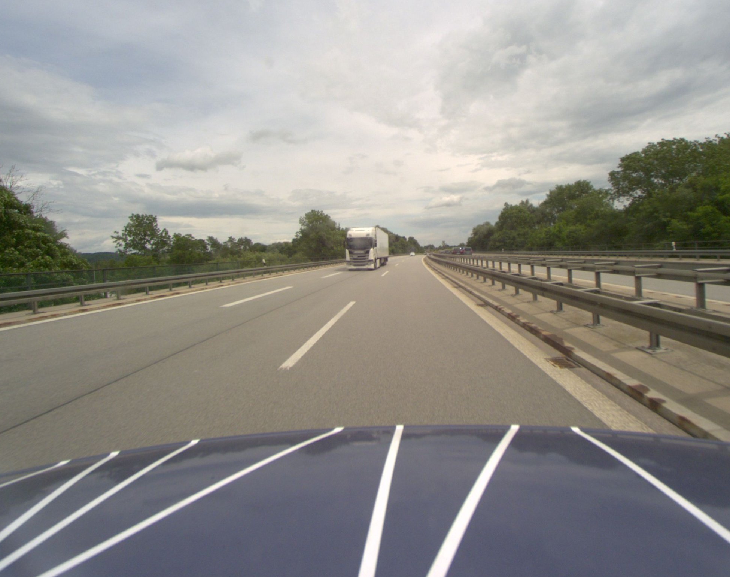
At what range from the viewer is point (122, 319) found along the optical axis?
10.1 m

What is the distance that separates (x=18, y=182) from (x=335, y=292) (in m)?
28.8

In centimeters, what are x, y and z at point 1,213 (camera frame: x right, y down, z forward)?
(-1982, -428, 2077)

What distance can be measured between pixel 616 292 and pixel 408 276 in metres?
14.5

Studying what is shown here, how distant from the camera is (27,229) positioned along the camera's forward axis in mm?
23205

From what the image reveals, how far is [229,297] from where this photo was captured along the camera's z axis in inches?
560

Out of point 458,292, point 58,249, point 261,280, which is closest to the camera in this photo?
point 458,292

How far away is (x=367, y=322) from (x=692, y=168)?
2309 inches

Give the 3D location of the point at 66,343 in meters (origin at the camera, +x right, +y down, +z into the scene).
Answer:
(-5.81, 1.02, 7.55)

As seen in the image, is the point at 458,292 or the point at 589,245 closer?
the point at 458,292

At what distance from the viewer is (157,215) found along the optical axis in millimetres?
62255

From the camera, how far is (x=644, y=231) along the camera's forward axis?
128 ft

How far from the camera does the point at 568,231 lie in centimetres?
6039

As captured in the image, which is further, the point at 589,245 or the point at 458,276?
the point at 589,245

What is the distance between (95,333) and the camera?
838 cm

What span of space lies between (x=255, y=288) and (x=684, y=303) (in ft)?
52.6

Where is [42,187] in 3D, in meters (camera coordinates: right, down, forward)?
(-24.98, -8.03, 28.91)

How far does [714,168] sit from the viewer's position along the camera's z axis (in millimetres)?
38479

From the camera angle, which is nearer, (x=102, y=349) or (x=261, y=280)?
(x=102, y=349)

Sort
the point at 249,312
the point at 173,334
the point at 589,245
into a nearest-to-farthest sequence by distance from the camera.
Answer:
the point at 173,334 < the point at 249,312 < the point at 589,245

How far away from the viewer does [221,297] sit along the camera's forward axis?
14.1 m

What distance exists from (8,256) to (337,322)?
22682mm

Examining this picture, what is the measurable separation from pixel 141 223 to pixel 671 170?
82.6 m
